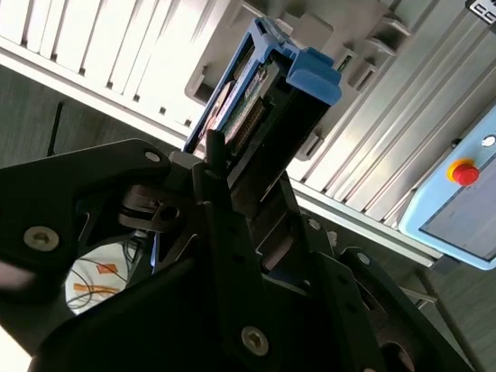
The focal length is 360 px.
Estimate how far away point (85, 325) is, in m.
0.063
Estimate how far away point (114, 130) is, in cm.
140.4
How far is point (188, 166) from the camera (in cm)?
12.5
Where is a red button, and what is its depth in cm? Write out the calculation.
Location: (466, 174)
Opposite edges: (457, 166), (473, 182)
Apparent size = √((473 - 457)² + (182 - 166)²) = 23 px
Real size ≈ 3.1 cm
Depth = focal length · real size / apparent size = 360 · 3.1 / 23 = 48.5 cm
